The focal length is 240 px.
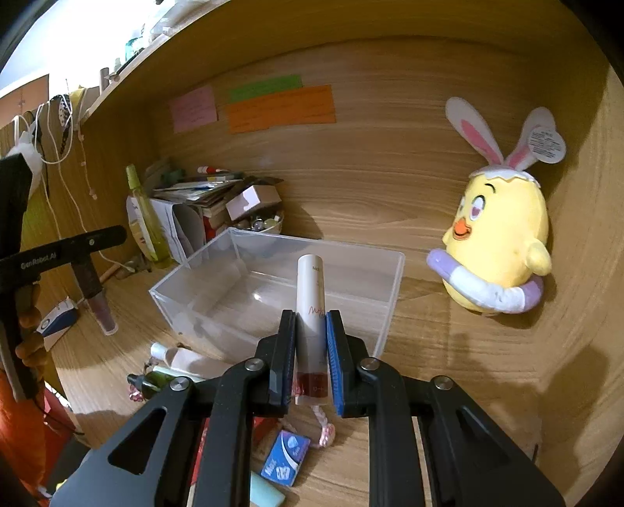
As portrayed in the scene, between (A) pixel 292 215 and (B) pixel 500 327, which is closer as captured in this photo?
(B) pixel 500 327

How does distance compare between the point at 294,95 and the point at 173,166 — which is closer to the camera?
the point at 294,95

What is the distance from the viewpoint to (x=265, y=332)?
280mm

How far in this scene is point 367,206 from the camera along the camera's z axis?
0.385 m

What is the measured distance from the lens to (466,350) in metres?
0.213

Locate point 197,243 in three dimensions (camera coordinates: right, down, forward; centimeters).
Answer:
(-20.2, -2.9, 40.9)

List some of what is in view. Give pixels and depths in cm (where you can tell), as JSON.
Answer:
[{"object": "white tube", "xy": [312, 296], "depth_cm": 12.4}, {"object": "clear plastic bin", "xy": [390, 289]}]

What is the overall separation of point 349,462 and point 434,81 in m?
0.442

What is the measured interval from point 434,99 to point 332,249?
259mm

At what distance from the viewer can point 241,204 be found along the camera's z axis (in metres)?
0.394

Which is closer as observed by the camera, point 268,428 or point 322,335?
point 322,335

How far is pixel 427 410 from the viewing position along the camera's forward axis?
0.198ft

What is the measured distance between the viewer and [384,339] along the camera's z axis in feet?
0.552

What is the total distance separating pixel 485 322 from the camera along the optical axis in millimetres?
237

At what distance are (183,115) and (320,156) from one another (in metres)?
0.343

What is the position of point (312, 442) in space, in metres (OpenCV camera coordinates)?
(0.004, 0.157, 0.163)

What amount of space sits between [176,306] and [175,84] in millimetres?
399

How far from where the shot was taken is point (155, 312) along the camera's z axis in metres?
0.324
